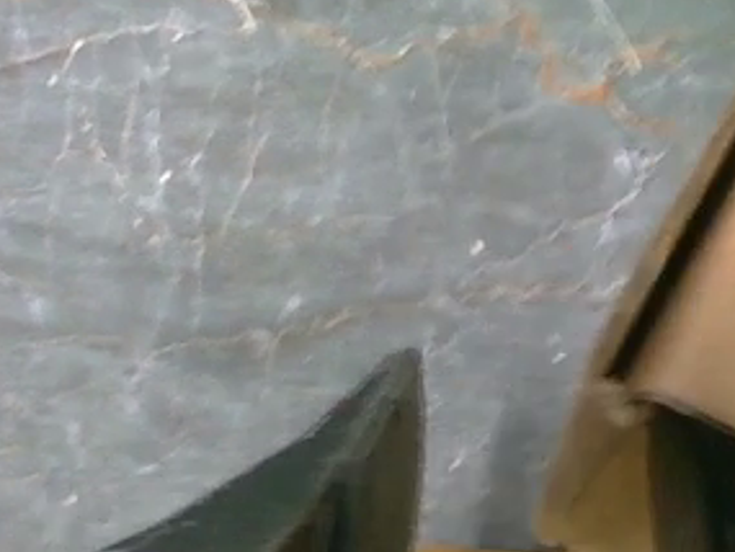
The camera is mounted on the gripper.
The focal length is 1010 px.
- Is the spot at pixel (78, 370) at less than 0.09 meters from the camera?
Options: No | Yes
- No
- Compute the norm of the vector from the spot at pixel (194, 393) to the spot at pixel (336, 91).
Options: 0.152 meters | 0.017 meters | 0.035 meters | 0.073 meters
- 0.073 meters
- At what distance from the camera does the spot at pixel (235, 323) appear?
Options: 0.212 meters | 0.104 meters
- 0.212 meters
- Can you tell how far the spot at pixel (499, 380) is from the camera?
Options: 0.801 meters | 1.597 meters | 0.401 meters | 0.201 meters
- 0.201 meters
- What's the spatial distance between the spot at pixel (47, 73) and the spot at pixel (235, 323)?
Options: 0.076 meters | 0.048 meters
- 0.076 meters
